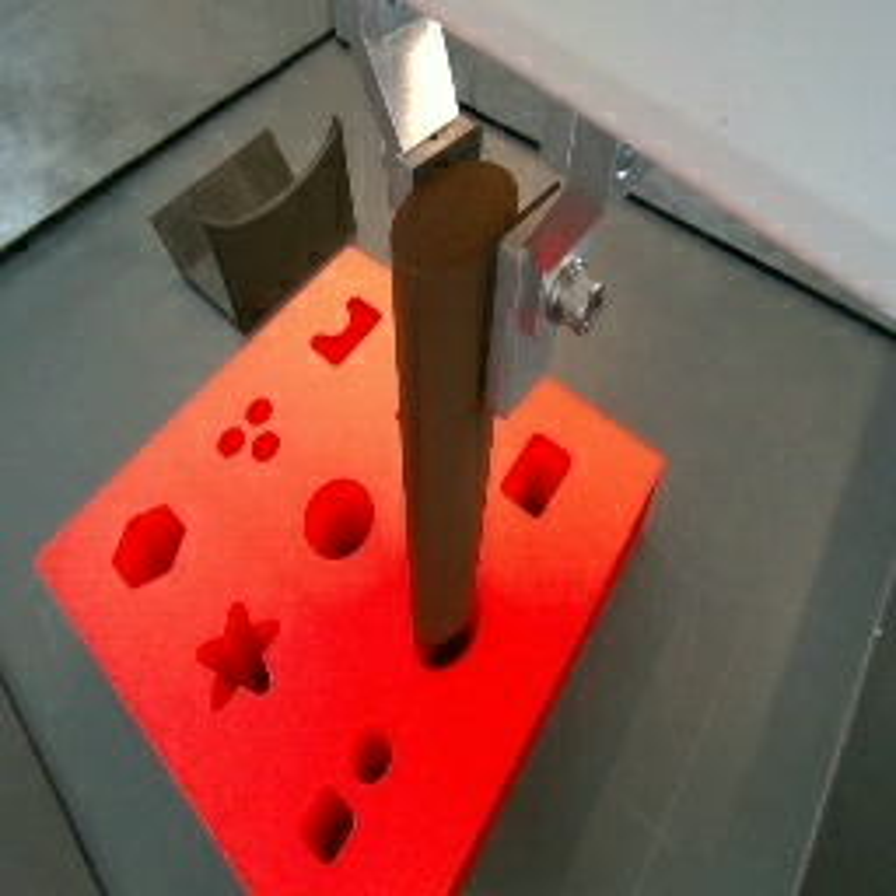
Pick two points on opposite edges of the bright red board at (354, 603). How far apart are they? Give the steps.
Physical span: about 23.4 cm
Endpoints: (138, 457), (538, 728)
Span in the image = sqrt((538 - 138)^2 + (728 - 457)^2) = 483 px
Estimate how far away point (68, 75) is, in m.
0.49
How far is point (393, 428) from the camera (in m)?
0.30
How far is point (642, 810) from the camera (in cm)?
25.4
